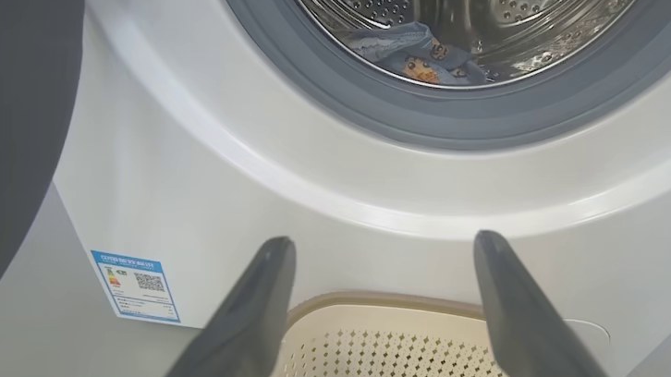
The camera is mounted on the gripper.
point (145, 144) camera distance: 374 mm
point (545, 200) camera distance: 349 mm
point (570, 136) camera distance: 320 mm
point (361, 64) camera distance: 348 mm
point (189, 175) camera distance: 390 mm
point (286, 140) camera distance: 371 mm
